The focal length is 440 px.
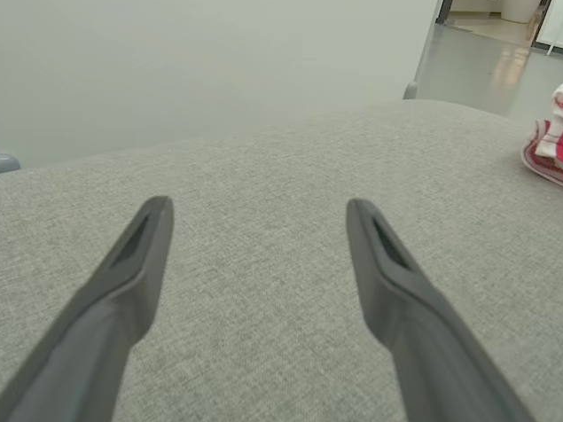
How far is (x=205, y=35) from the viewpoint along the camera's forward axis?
0.624 meters

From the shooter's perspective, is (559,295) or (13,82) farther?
(13,82)

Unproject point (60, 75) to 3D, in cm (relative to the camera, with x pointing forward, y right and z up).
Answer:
(50.9, -27.5, 16.9)

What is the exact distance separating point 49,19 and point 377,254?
1.742ft

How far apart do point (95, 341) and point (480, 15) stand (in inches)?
188.56

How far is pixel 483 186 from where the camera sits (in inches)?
12.39

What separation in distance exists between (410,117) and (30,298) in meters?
0.393

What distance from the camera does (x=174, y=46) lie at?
1.960 feet

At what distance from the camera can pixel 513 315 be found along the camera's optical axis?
0.200m

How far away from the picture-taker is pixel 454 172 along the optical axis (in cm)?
32.7

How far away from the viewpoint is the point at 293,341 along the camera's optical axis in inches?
6.43

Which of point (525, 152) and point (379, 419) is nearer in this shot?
point (379, 419)

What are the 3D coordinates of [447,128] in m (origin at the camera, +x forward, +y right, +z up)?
(0.432, 0.162, 0.082)

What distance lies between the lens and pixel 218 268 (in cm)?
19.1

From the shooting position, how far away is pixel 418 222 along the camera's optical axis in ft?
0.828

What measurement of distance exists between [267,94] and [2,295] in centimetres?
66.1

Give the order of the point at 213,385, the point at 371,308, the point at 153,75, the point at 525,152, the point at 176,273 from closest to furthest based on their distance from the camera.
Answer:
the point at 371,308 < the point at 213,385 < the point at 176,273 < the point at 525,152 < the point at 153,75

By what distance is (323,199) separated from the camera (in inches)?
10.25

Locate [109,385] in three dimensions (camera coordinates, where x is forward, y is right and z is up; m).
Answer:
(0.068, -0.027, -0.028)

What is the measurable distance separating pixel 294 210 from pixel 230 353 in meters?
0.106

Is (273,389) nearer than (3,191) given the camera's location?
Yes

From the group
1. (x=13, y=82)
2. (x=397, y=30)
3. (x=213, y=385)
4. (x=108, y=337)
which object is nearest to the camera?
(x=108, y=337)

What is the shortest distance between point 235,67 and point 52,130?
30.1 cm
